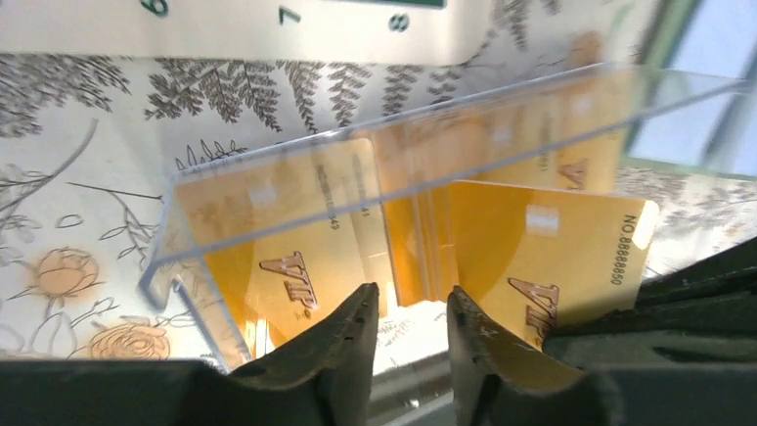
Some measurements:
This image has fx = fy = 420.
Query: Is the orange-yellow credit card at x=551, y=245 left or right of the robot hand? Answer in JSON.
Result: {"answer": "right"}
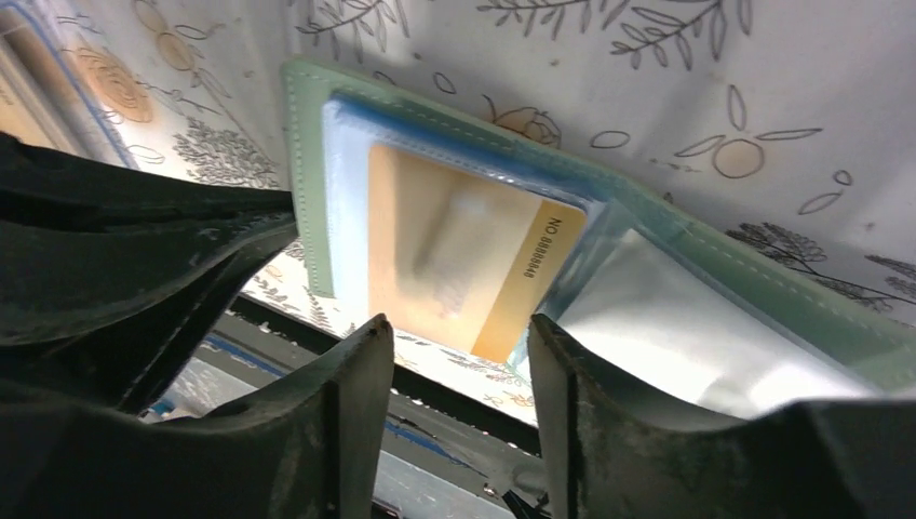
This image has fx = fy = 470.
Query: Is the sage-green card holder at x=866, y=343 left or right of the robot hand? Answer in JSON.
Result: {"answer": "right"}
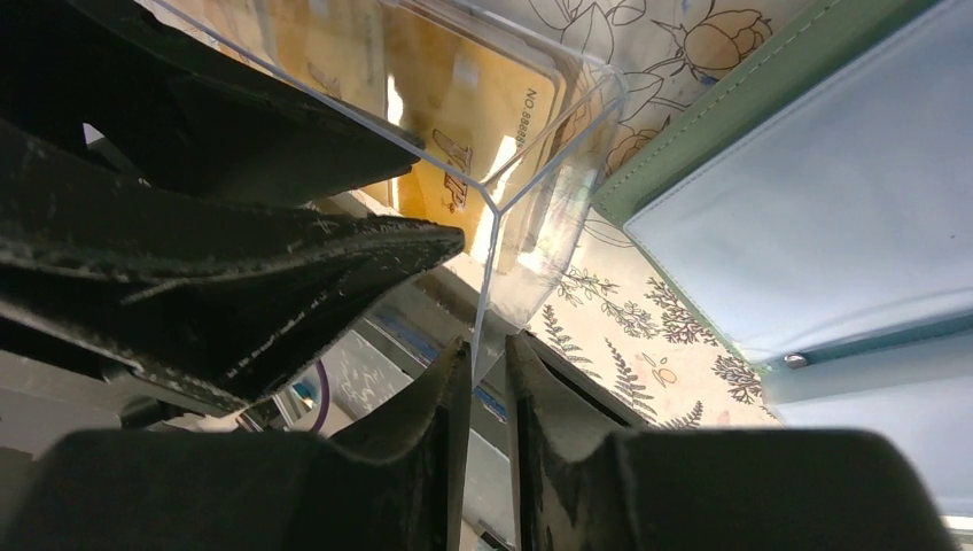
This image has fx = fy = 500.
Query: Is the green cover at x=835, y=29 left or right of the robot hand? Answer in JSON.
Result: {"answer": "right"}
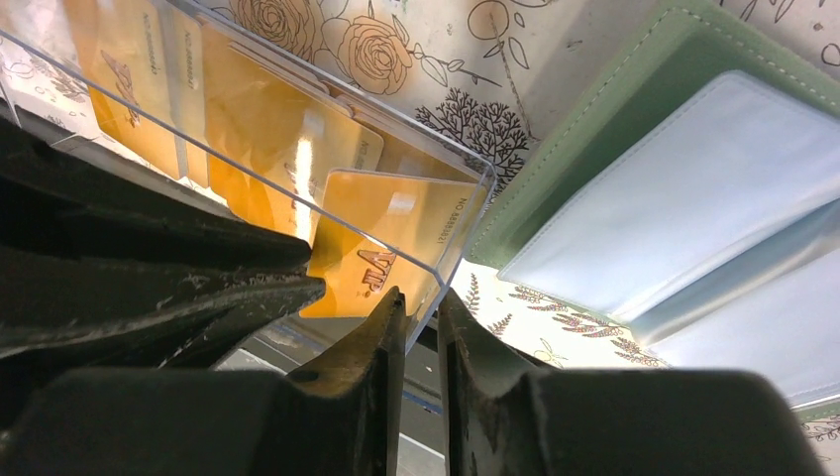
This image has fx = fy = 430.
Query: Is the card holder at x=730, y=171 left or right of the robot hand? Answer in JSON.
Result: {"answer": "right"}
